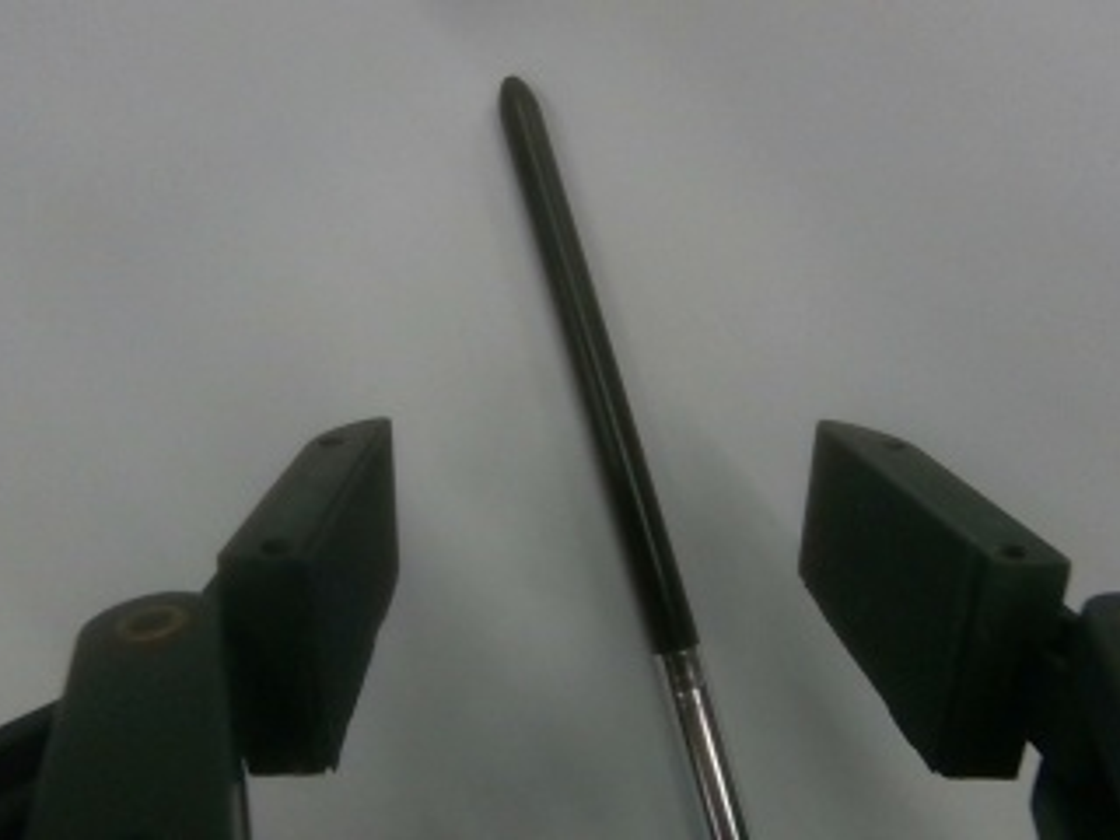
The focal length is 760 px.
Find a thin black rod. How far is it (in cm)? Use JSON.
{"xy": [628, 477], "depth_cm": 12.8}
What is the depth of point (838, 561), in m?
0.092
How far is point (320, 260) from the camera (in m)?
0.139
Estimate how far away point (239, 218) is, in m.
0.141
